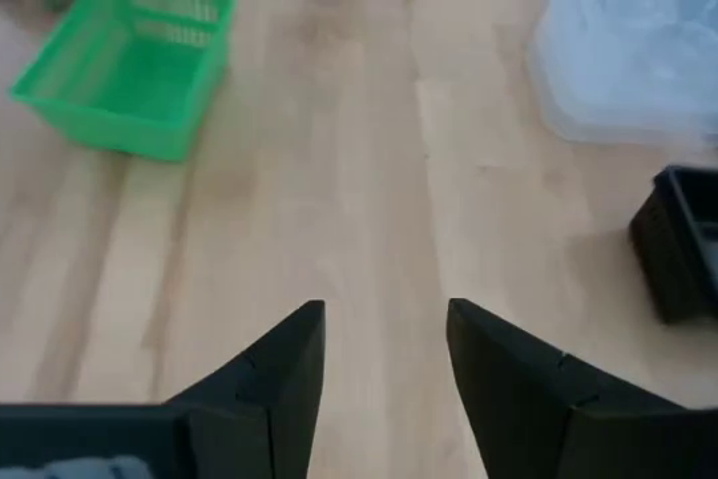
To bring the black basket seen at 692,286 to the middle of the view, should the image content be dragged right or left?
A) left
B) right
A) left
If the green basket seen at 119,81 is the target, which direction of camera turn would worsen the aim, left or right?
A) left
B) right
B) right
